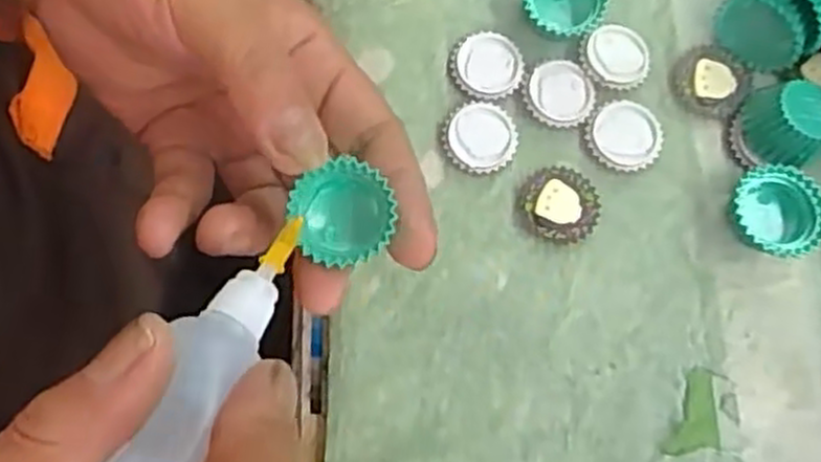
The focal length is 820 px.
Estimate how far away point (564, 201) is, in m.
0.30
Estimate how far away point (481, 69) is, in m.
0.32
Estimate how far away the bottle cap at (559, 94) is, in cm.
31.3
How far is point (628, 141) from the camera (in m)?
0.30
